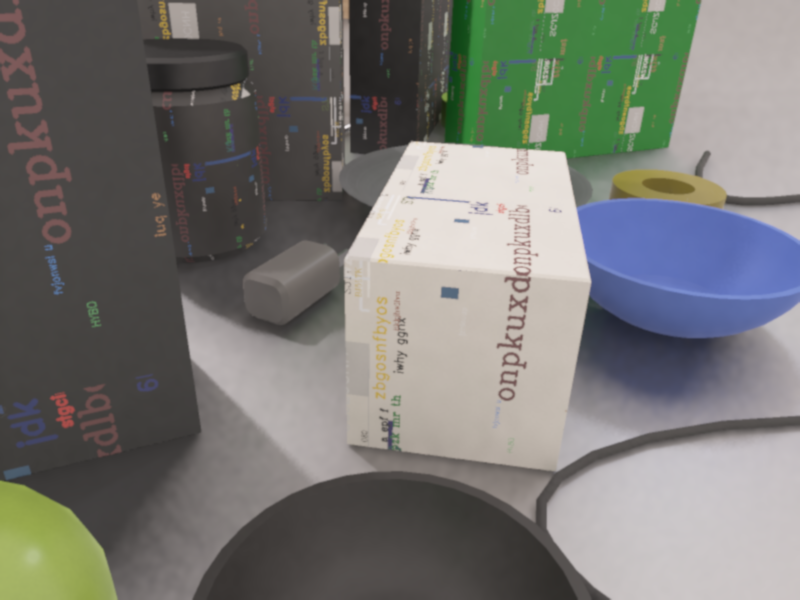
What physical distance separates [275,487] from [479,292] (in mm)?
88

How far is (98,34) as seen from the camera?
16.1cm

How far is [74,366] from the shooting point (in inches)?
7.73

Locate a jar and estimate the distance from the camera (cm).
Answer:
(207, 145), 31.3 cm

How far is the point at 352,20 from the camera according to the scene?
1.569 ft

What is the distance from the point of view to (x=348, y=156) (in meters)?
0.52

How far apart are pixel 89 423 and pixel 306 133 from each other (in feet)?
0.81

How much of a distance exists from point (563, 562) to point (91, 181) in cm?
15.3

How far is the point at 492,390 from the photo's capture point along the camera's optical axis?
203mm

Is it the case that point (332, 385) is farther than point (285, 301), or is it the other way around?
point (285, 301)

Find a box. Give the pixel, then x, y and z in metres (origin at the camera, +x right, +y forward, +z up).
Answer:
[466, 307], at (0.019, 0.190, -0.002)

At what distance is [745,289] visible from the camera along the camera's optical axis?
12.26 inches

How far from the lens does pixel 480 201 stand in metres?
0.23

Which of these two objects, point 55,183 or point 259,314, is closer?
point 55,183

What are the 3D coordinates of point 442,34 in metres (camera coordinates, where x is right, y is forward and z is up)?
(0.037, 0.580, 0.234)

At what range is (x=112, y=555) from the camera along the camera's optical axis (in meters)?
0.18

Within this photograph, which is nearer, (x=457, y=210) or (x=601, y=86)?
(x=457, y=210)

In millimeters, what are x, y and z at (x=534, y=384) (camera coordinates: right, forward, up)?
(41, 199, -25)

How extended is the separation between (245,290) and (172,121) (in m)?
0.09
